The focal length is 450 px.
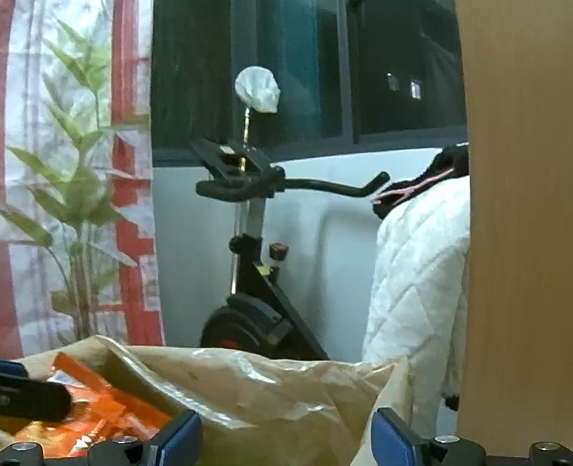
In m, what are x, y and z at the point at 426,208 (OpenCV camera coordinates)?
(0.240, -0.047, 0.770)

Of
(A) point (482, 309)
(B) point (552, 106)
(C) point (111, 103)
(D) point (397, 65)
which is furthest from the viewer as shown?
(D) point (397, 65)

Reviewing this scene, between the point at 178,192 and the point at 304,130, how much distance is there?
54.5 cm

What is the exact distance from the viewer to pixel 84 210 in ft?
3.544

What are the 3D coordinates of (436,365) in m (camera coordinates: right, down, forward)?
(0.247, 0.212, 0.703)

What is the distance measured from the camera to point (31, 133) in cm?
98.2

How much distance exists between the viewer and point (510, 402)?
475 mm

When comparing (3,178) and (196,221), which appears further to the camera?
(196,221)

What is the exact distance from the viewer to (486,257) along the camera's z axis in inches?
19.49

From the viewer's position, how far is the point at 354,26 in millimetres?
1639

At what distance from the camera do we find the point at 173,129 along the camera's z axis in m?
1.783

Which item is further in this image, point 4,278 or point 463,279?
point 4,278

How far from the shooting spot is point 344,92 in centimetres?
164.8

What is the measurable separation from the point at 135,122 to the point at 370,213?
0.718m

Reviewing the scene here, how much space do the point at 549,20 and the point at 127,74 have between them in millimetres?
1046

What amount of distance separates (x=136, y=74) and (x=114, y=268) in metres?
0.532

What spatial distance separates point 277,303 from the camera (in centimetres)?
132.1
